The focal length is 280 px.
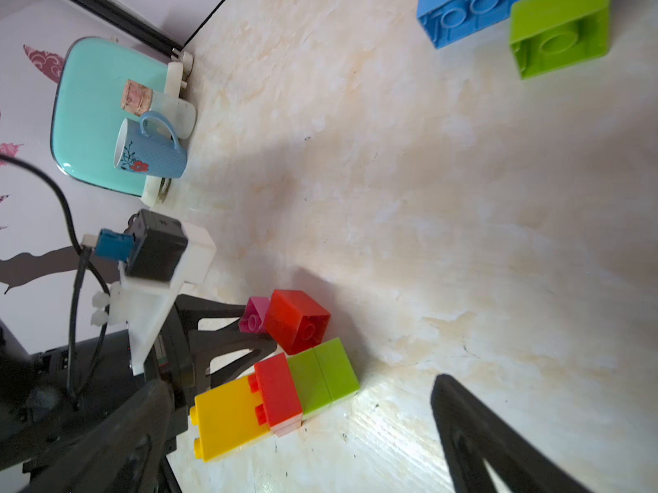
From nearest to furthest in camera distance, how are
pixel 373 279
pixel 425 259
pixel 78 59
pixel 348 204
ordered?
pixel 425 259
pixel 373 279
pixel 348 204
pixel 78 59

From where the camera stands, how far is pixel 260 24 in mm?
369

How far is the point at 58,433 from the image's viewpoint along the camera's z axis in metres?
0.15

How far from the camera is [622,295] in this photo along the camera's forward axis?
128 mm

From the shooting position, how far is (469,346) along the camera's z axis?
0.16 m

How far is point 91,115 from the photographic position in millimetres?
443

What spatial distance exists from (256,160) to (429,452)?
30.2 centimetres

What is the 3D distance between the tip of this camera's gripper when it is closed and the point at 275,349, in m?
0.16

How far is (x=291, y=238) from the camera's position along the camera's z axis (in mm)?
268

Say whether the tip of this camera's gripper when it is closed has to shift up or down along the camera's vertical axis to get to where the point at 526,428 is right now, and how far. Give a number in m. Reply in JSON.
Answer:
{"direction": "down", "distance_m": 0.031}

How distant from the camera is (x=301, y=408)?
15.5 centimetres

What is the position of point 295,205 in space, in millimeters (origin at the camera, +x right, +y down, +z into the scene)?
(-35, -39, 271)

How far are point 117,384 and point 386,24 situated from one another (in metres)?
0.32

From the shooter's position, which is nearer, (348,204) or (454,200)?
(454,200)

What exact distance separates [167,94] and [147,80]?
8.2cm

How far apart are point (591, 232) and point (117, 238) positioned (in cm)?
23.3

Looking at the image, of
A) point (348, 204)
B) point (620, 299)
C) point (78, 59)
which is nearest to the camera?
point (620, 299)

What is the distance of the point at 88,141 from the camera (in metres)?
0.45

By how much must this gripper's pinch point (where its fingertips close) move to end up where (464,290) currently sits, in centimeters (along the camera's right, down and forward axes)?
(8.5, -2.5, 6.8)

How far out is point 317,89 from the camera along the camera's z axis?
271 mm

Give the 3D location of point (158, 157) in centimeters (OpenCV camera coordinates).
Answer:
(-29.8, -14.5, 44.7)

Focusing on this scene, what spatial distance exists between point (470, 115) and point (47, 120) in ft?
2.54

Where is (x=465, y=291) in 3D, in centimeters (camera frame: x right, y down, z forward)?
(7.5, 2.3, 16.5)

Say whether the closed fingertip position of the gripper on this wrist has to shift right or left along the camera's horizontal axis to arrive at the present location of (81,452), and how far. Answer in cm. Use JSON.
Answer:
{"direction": "left", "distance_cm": 4.9}

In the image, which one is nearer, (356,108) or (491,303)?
(491,303)

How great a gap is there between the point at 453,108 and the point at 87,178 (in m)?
0.59

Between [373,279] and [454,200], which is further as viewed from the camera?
[373,279]
